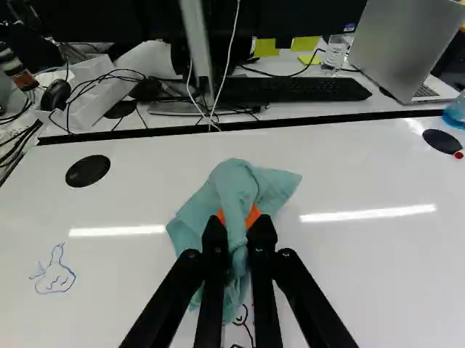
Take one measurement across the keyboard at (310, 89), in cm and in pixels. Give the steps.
Physical size ≈ 41.5 cm
Edges: (221, 91), (366, 89)
Size in pixels = √((366 - 221)² + (91 - 89)²) = 145 px
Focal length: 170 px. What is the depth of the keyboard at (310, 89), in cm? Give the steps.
Depth = focal length × physical size / size in pixels = 170 × 41.5 / 145 = 48.7 cm
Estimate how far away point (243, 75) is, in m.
0.587
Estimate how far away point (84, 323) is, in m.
0.218
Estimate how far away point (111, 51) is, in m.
0.514
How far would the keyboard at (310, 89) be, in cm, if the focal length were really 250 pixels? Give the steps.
Depth = focal length × physical size / size in pixels = 250 × 41.5 / 145 = 71.6 cm
